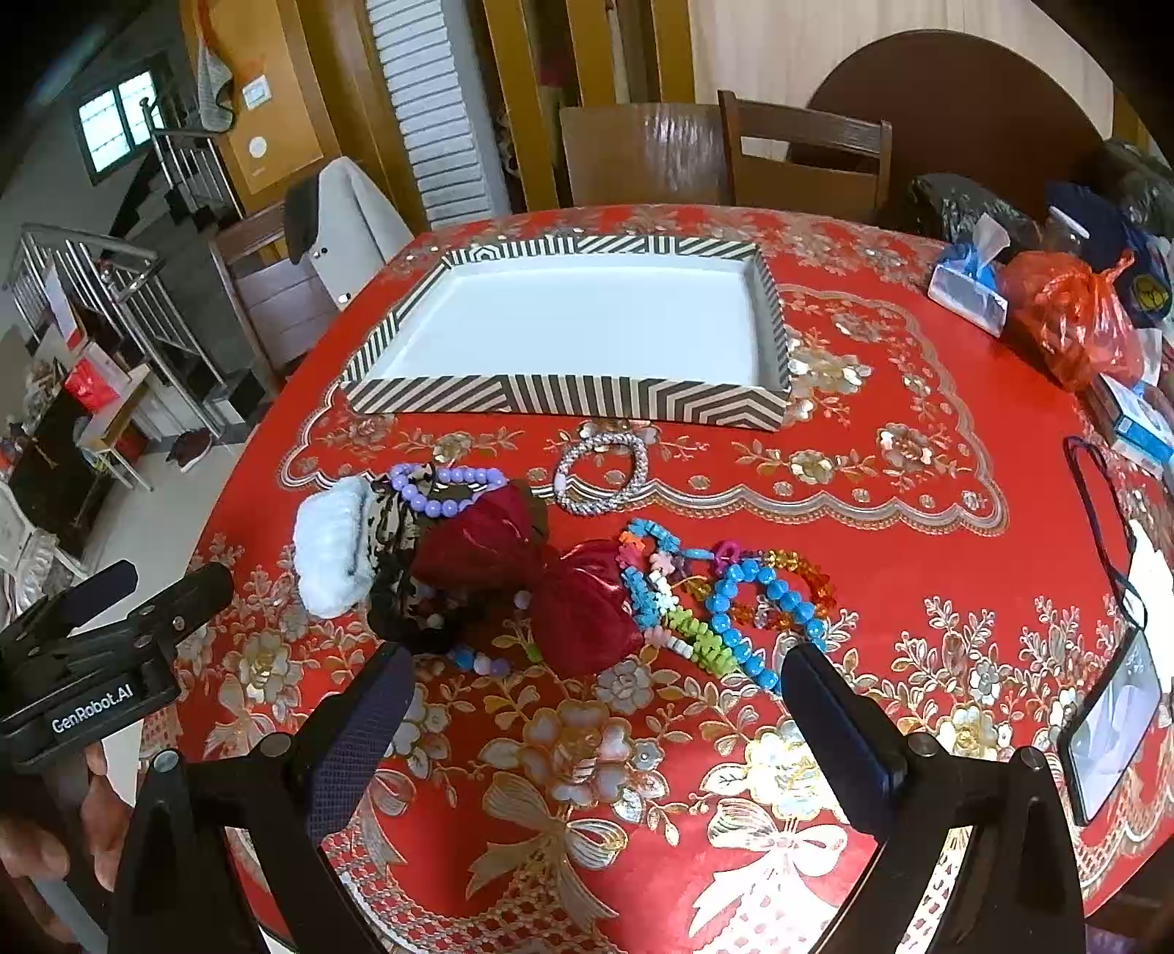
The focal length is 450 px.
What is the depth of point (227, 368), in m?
1.597
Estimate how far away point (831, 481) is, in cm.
24.8
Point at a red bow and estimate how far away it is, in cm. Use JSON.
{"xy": [580, 624], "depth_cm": 19.1}
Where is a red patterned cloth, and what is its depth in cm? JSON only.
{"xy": [642, 806], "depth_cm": 17.0}
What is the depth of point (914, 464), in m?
0.247
